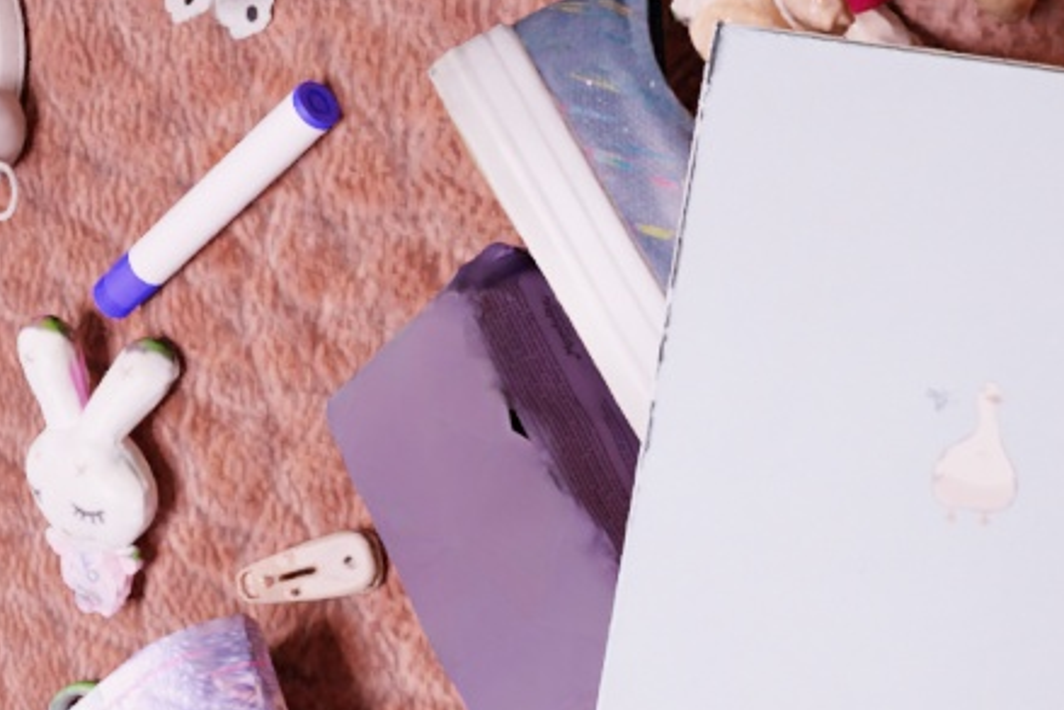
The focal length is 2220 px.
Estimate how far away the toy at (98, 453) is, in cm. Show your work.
Endpoints: (148, 338), (100, 616)
Real span ≈ 11.5 cm
Apparent span = √((148 - 100)² + (616 - 338)²) = 282 px
Distance = focal length · real span / apparent span = 2220 · 11.5 / 282 = 90.5 cm
